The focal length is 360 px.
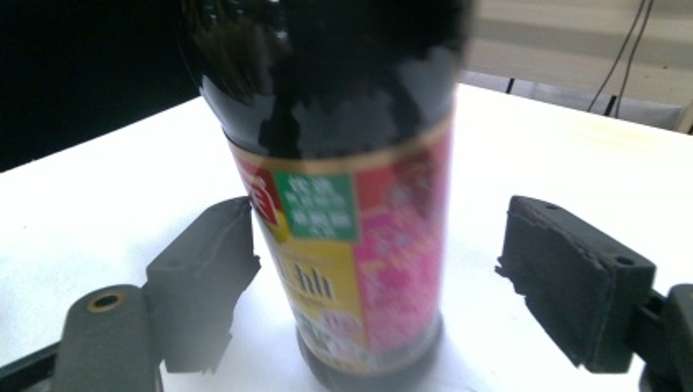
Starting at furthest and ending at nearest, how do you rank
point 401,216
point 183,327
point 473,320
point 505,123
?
point 505,123 > point 473,320 > point 401,216 > point 183,327

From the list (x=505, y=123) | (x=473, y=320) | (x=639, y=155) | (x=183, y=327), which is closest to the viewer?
(x=183, y=327)

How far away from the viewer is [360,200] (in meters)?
0.079

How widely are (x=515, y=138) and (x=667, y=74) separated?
1133 millimetres

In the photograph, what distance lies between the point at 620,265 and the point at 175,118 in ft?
1.498

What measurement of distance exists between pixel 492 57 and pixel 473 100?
1051 millimetres

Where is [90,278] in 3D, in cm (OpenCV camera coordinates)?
(-17.1, 5.6, 23.7)

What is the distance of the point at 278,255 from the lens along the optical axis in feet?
0.277

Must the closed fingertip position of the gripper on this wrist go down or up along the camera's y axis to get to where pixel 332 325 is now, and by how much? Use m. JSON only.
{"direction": "down", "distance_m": 0.035}

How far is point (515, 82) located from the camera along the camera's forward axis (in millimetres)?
1311

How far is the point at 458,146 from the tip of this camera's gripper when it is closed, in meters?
0.223

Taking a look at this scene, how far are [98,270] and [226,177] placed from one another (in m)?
0.118

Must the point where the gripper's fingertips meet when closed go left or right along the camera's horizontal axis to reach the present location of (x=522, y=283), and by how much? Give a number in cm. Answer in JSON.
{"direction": "right", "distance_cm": 3.7}

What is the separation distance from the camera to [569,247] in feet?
0.242

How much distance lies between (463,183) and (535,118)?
0.165 meters

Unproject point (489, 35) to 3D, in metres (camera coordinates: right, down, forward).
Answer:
(0.517, -0.578, 1.272)

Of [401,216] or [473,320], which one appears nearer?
[401,216]

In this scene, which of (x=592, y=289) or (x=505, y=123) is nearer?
(x=592, y=289)

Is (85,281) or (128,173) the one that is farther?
(128,173)

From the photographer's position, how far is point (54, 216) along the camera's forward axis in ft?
0.974

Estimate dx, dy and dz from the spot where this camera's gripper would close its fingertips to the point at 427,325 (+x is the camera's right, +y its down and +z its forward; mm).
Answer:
(21, 41, 17)

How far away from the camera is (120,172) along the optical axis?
34.1 cm

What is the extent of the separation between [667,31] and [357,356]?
4.457 feet

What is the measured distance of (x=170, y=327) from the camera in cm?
6.1

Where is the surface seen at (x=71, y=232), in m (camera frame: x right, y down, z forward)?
(-0.216, 0.029, 0.277)

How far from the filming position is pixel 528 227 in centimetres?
8.7

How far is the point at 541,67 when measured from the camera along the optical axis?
1.222 meters
